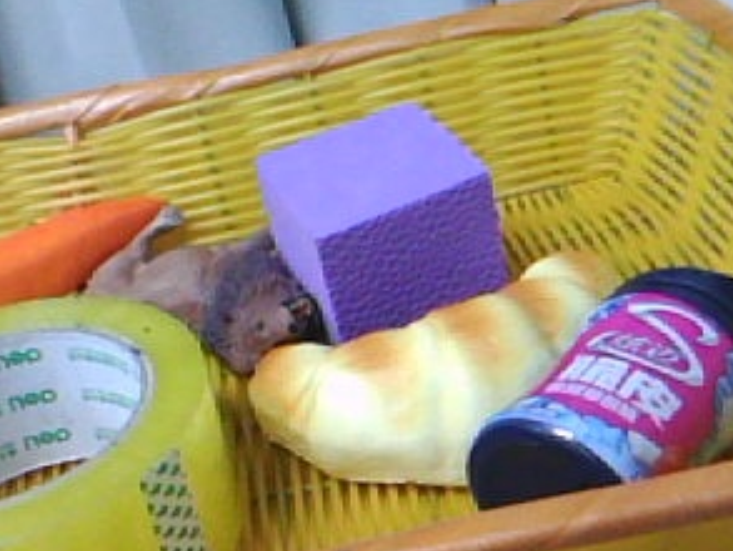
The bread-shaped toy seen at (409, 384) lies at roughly 32.7 cm from the camera.
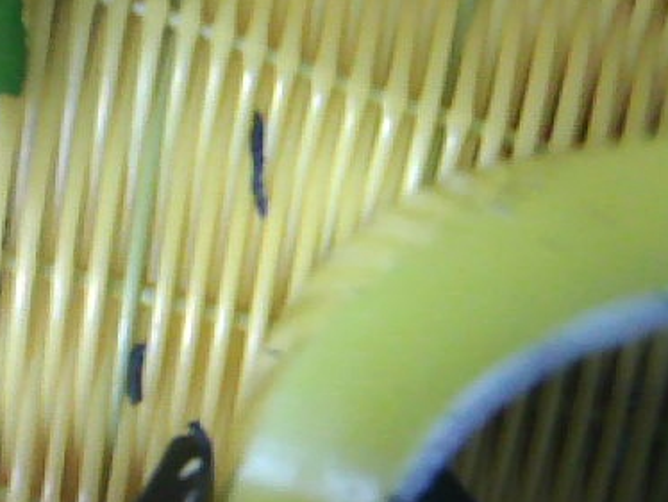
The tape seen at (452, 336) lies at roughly 8.3 cm from the camera.
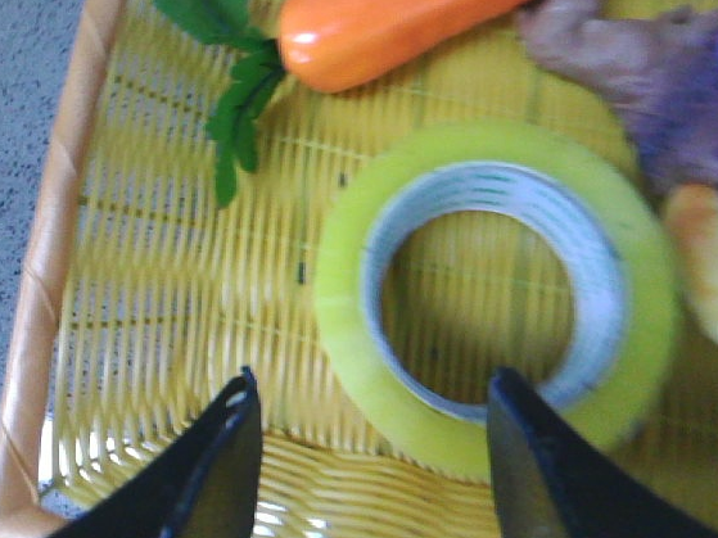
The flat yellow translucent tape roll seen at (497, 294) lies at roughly 24.5 cm from the camera.
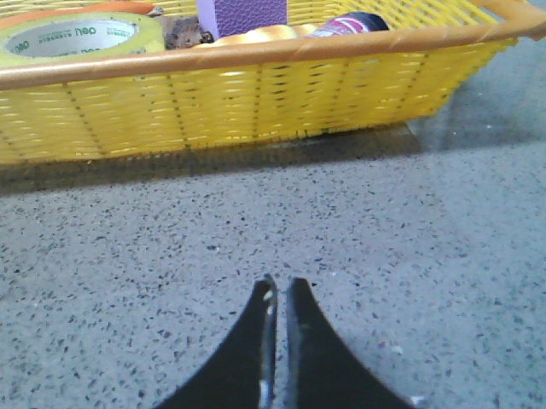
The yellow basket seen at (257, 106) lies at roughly 21.7 cm from the camera.
